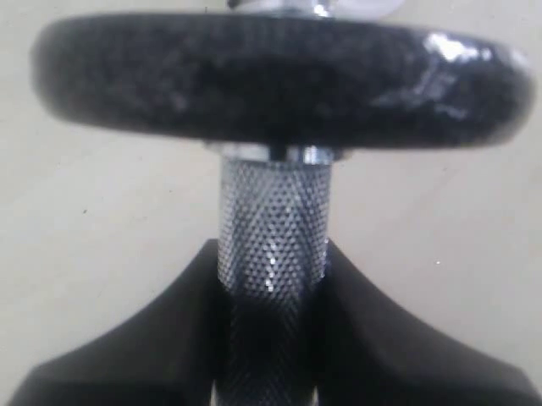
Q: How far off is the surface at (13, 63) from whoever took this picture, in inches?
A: About 9.1 in
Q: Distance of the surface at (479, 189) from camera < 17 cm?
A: No
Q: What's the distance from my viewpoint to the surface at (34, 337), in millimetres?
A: About 189 mm
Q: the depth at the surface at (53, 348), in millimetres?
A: About 189 mm
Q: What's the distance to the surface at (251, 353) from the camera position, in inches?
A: About 3.8 in
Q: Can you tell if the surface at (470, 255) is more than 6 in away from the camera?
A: Yes
